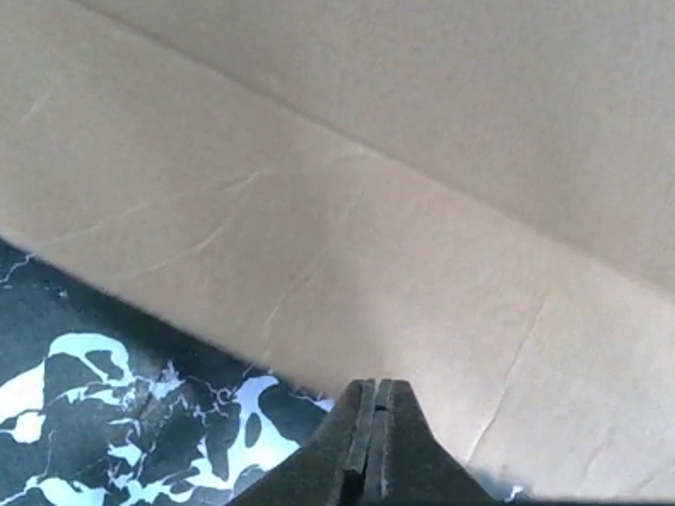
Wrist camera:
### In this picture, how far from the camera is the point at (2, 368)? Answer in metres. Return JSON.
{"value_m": 0.199}

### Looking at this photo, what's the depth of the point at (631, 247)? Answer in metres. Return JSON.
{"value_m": 0.198}

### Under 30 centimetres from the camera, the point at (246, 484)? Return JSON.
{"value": true}

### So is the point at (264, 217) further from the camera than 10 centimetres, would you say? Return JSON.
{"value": true}

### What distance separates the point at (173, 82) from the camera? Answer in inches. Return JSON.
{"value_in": 8.5}

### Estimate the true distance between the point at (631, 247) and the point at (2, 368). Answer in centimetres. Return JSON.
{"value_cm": 17.0}

